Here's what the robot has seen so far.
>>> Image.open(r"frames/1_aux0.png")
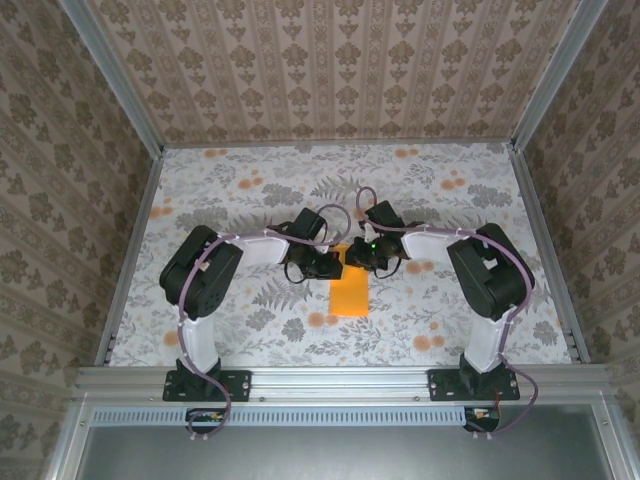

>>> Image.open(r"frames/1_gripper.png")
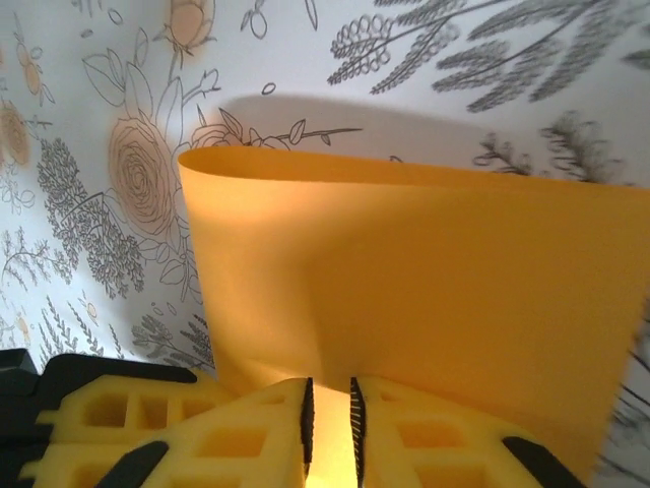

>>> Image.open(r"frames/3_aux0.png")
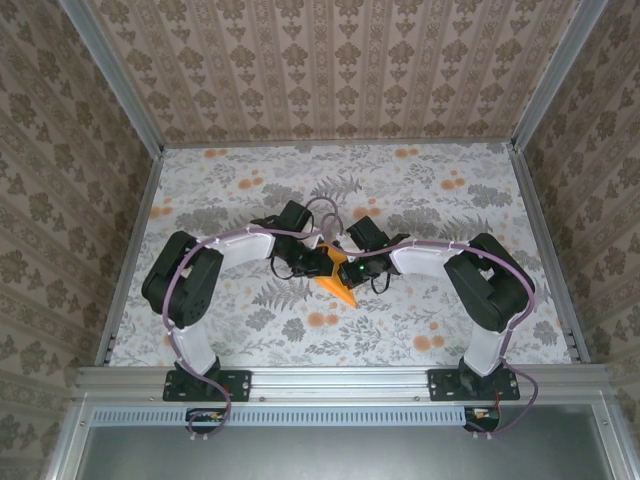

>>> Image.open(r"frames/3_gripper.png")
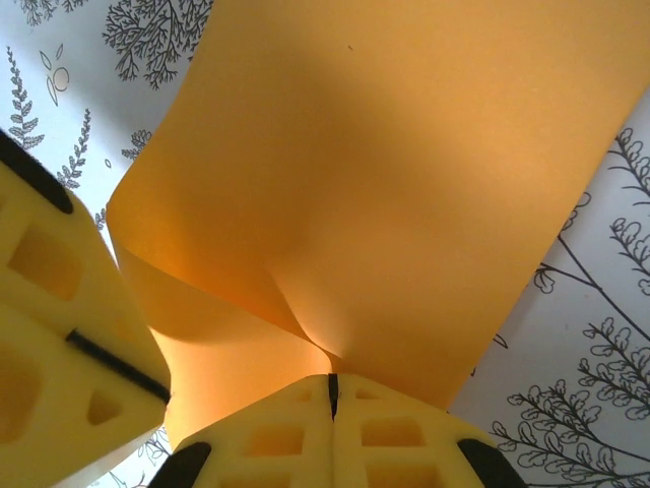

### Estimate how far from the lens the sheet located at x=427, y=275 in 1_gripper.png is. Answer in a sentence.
Looking through the camera, the sheet located at x=427, y=275 in 1_gripper.png is about 75 mm away.

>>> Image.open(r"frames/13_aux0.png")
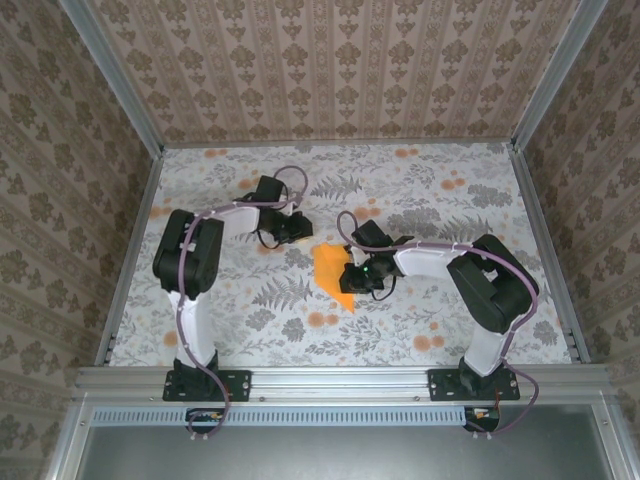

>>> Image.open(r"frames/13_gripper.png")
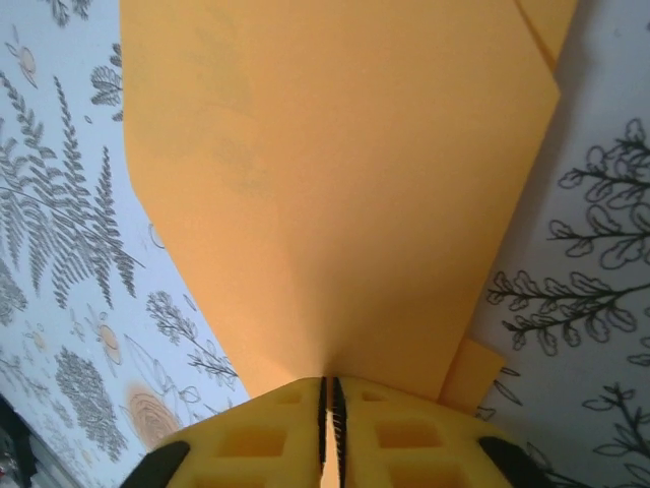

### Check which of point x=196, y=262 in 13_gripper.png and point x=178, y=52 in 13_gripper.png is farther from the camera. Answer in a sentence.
Seen from the camera, of point x=196, y=262 in 13_gripper.png and point x=178, y=52 in 13_gripper.png the further one is point x=196, y=262 in 13_gripper.png.

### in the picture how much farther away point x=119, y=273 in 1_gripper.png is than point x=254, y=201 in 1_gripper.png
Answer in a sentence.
The extra depth of point x=119, y=273 in 1_gripper.png over point x=254, y=201 in 1_gripper.png is 74 mm.

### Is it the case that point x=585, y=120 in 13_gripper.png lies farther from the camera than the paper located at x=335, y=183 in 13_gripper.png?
no

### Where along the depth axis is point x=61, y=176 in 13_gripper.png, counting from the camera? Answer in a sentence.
Point x=61, y=176 in 13_gripper.png appears at a camera distance of 136 mm.

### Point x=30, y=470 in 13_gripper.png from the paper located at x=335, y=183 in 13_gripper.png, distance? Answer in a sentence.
The Euclidean distance from point x=30, y=470 in 13_gripper.png to the paper located at x=335, y=183 in 13_gripper.png measures 366 mm.

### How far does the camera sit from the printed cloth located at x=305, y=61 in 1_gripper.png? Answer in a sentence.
Along the camera's viewing axis, the printed cloth located at x=305, y=61 in 1_gripper.png is 82 mm out.

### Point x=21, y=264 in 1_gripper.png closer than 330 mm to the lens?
yes

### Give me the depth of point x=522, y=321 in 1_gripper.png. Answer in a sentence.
Point x=522, y=321 in 1_gripper.png sits 68 mm from the camera.

